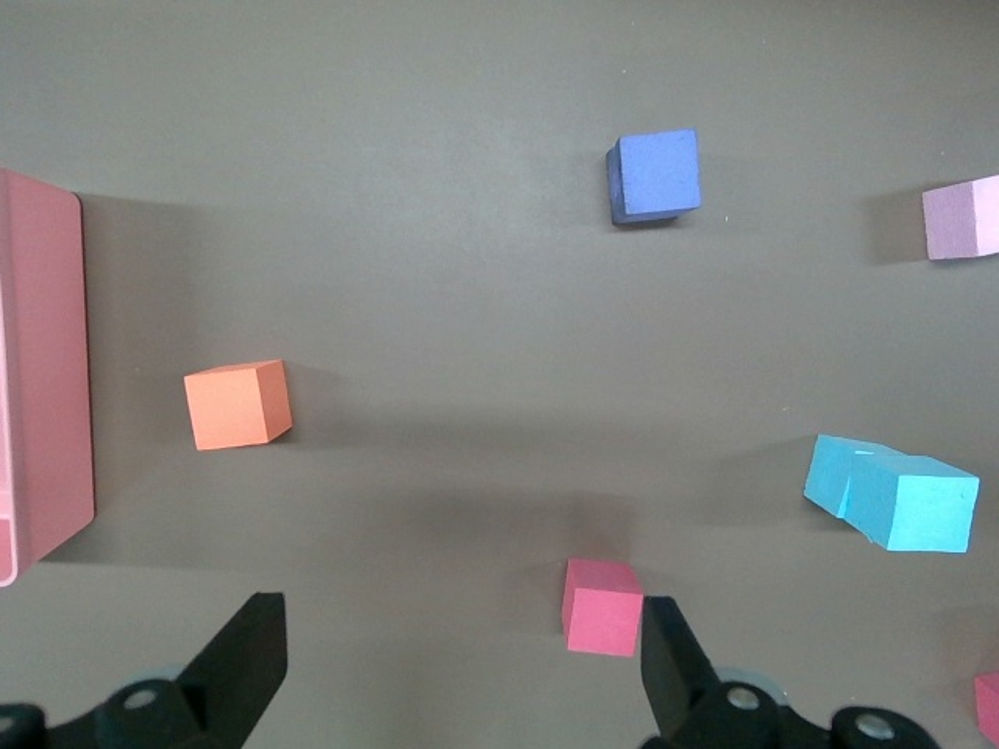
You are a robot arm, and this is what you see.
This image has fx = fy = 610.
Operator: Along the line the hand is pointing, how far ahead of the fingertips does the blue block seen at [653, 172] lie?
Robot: 31.7 centimetres
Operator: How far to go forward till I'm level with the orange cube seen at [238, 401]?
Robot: 32.4 centimetres
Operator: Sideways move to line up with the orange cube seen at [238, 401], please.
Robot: left 20.5 centimetres
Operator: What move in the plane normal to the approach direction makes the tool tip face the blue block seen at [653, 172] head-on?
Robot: right 12.4 centimetres, then up 19.6 centimetres
